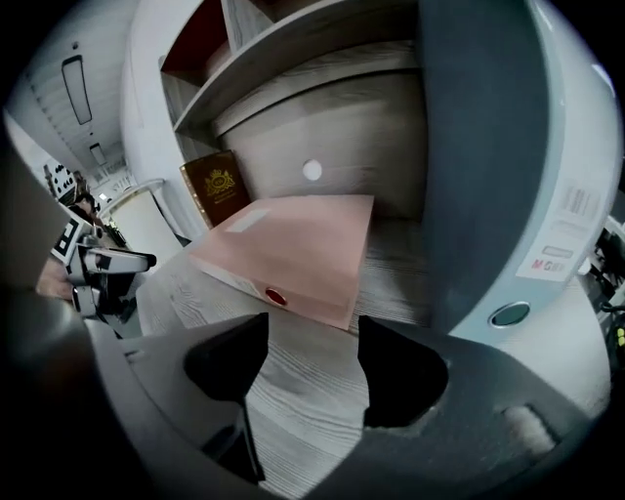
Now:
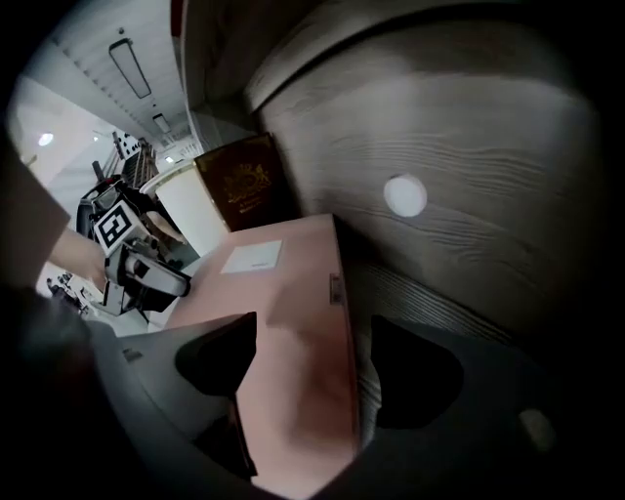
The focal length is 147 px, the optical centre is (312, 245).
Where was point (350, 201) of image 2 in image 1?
[287, 181]
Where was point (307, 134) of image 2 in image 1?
[258, 148]
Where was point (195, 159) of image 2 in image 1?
[182, 167]
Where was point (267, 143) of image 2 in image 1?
[229, 156]
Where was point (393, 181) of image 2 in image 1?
[304, 163]
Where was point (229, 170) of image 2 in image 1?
[207, 173]
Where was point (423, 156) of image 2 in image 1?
[313, 149]
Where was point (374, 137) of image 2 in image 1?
[293, 145]
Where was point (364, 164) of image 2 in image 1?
[290, 159]
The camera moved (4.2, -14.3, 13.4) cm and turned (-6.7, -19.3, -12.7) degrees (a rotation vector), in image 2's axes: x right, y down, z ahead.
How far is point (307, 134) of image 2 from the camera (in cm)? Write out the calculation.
Match in image 1: (258, 148)
Lens distortion: too large to triangulate
Estimated depth ≈ 19.1 cm
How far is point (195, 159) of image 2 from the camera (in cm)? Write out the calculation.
Match in image 1: (182, 167)
Lens distortion: too large to triangulate
Estimated depth ≈ 20.0 cm
